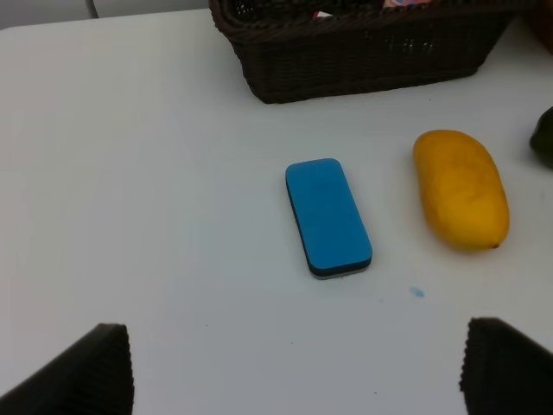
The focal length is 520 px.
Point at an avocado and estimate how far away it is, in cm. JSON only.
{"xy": [544, 139], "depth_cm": 43.8}
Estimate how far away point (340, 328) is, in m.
0.378
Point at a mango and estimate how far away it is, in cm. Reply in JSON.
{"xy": [460, 189], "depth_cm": 38.7}
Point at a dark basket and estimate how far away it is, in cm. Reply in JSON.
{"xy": [363, 60], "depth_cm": 48.8}
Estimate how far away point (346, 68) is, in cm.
49.3
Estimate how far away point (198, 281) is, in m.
0.406
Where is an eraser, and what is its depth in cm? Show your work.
Position in the image: (327, 217)
Edge pixels: (297, 226), (357, 209)
Size in pixels = sqrt((357 - 297)^2 + (226 - 209)^2) = 62 px
Real size: about 5.0 cm
Depth = focal length * real size / size in pixels = 520 * 5.0 / 62 = 41.9 cm
